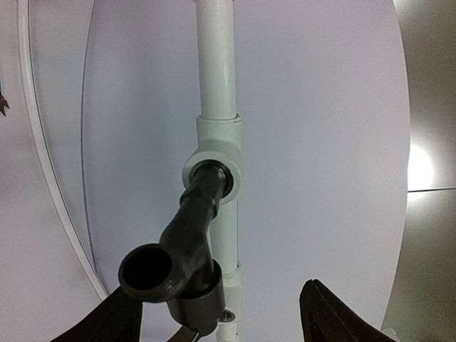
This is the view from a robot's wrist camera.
vertical error from the tool axis to the white pipe located at (214, 13), wrist view (inches): 5 up
fingertip approach offset of the white pipe located at (214, 13) (inches): 4
